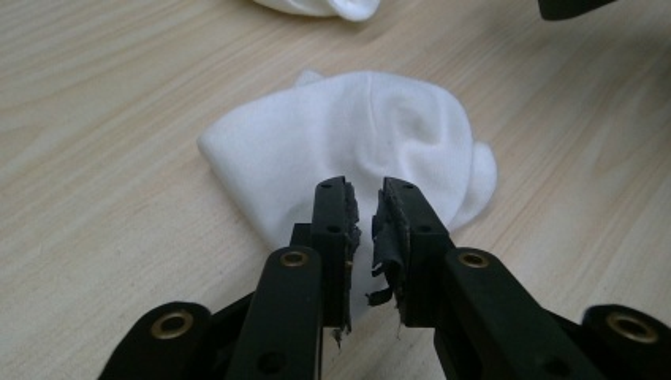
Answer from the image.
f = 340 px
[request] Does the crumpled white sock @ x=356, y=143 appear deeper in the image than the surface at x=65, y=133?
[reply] no
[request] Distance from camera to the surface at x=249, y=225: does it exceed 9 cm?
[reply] yes
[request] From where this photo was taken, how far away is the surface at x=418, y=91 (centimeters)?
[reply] 12.2 cm
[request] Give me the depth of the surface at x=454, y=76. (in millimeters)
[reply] 168 mm
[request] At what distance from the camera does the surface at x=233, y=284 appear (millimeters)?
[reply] 114 mm
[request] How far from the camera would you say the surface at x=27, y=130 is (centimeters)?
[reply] 13.7 cm
